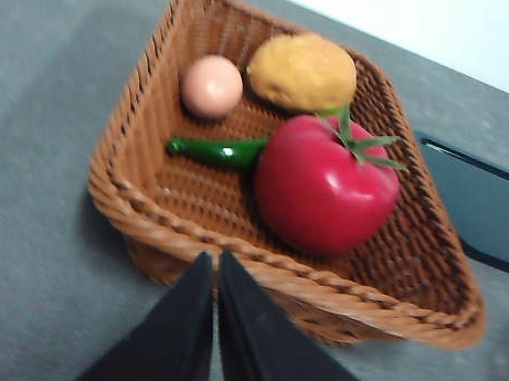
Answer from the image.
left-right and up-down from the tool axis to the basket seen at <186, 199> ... left by 0.7in, down by 2.4in
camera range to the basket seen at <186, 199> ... 11.6in
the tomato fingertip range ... 5.6in
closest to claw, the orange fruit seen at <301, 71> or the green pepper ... the green pepper
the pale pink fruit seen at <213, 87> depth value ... 13.4in
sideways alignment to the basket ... left by 0.7in
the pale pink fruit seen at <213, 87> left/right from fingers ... left by 0.1in
